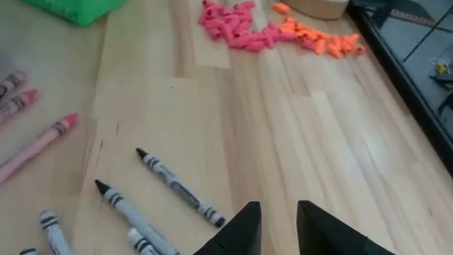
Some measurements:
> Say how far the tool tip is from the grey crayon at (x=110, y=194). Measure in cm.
15 cm from the fingertips.
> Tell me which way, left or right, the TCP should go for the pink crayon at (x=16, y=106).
For the pink crayon at (x=16, y=106), it's left.
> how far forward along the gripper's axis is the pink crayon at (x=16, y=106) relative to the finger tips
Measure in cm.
I'd say 13 cm.
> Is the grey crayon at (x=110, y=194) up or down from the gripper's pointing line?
It's down.
